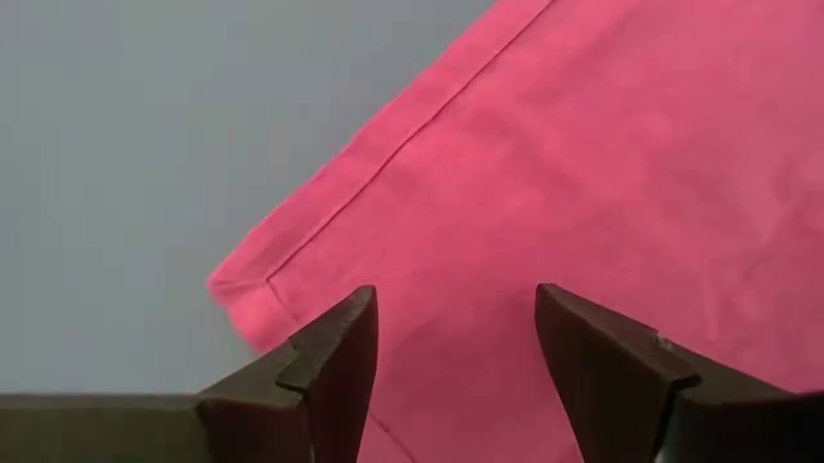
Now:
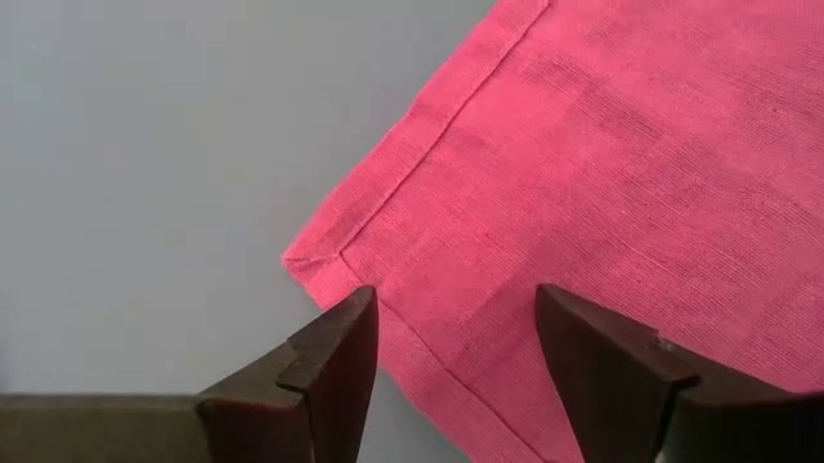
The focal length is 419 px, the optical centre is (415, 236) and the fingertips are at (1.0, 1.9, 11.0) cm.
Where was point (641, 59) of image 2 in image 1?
[571, 124]
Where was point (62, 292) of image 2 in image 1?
out of view
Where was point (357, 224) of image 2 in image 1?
[286, 253]
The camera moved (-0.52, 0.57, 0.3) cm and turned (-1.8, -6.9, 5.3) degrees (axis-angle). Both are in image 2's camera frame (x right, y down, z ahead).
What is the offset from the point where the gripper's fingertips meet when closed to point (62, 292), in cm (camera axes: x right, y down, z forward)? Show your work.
Same point in image 1: out of view, so can't triangulate
Depth ≈ 15.6 cm
Right of the camera ≈ -13.4 cm
Down from the camera ≈ 2.1 cm
Offset = (right, down, depth) - fingertips = (-13.4, 2.1, 15.6) - (1.0, 1.9, 11.0) = (-14.4, 0.2, 4.6) cm
Between the fingers? no
